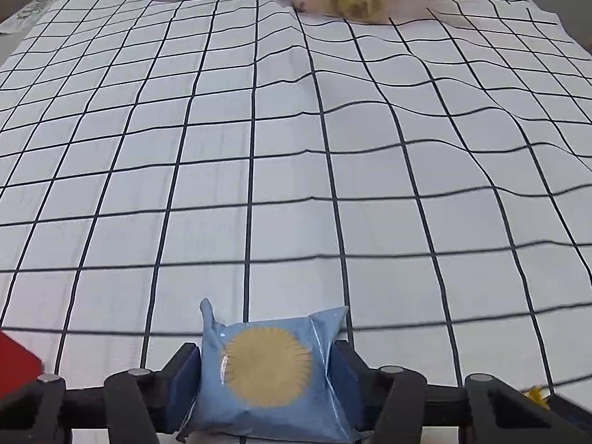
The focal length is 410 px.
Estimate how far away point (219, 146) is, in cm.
25.8
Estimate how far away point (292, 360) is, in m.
0.14
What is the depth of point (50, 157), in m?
0.28
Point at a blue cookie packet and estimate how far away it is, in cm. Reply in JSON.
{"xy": [269, 382], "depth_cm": 14.2}
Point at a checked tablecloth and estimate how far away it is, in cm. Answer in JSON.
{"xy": [269, 161], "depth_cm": 24.4}
